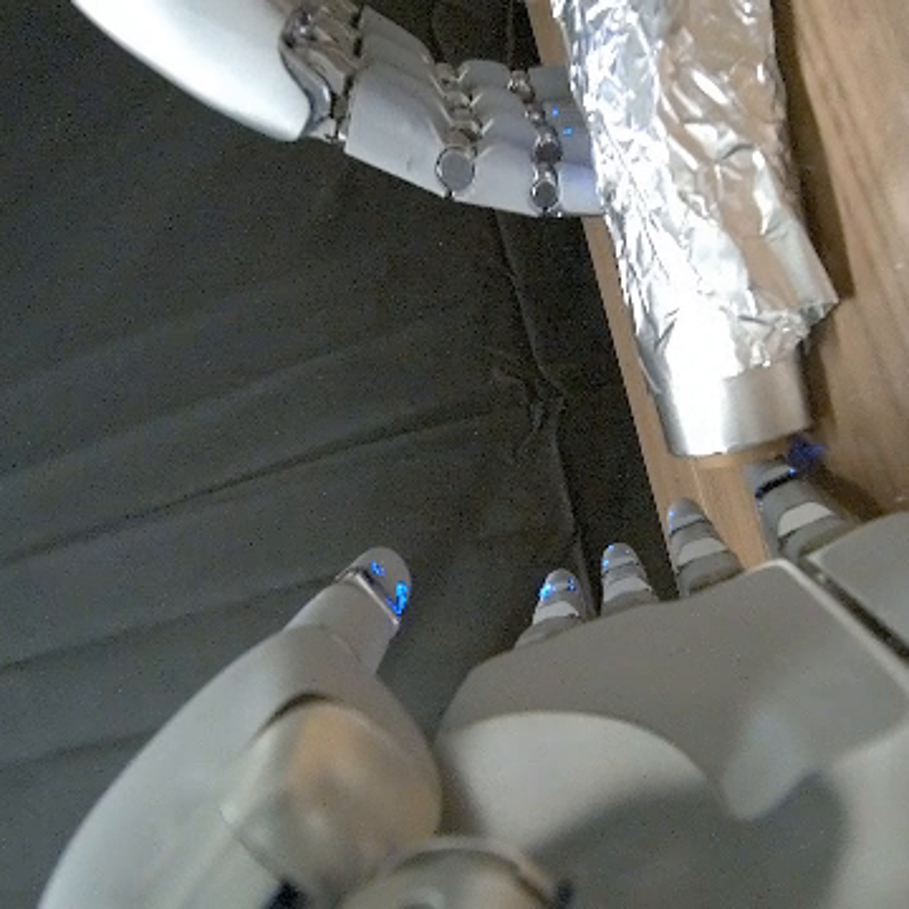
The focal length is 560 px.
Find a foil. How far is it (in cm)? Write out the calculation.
Position in the image: (675, 64)
Endpoints: (608, 208), (789, 163)
Apparent size = √((789 − 608)² + (208 − 163)²) = 187 px
Actual size ≈ 4.6 cm
Distance = focal length × actual size / apparent size = 560 × 4.6 / 187 = 13.8 cm
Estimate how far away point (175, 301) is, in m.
0.566
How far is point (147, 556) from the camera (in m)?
0.521
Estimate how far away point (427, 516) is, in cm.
51.8
